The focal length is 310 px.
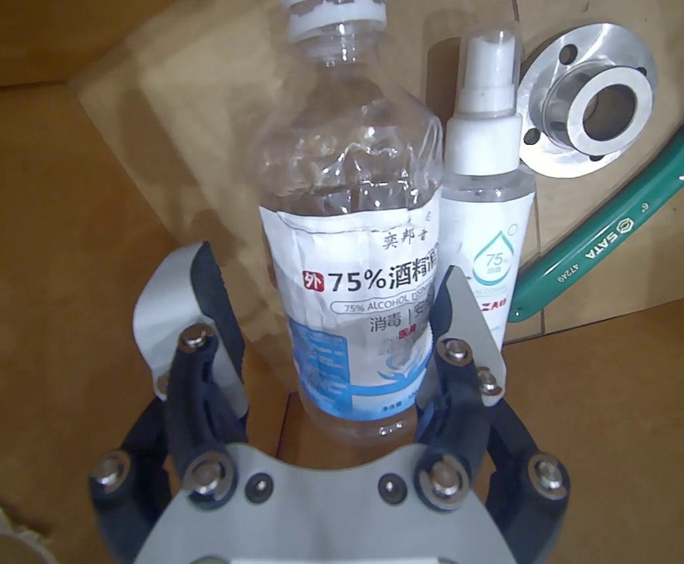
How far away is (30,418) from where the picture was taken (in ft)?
0.283

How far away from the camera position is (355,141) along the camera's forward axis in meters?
0.075

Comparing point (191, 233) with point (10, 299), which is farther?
point (191, 233)

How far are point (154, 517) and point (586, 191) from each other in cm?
19.9

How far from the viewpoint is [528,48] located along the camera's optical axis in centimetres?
11.7

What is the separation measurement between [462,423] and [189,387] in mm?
67

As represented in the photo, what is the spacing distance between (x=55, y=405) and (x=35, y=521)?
0.033 metres

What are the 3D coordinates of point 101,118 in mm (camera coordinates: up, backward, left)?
(75, -131, 111)

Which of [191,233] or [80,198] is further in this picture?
[191,233]

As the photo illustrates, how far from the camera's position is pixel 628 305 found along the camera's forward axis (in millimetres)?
177

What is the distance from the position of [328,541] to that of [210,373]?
0.052 meters

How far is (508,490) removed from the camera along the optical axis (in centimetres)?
7.0

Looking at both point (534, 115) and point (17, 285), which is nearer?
point (17, 285)

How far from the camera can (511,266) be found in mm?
138

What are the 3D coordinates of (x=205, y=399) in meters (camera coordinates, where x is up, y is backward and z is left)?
(-0.030, -0.078, 0.034)

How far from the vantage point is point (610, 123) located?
0.383ft

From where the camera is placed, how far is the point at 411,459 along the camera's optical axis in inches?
2.50
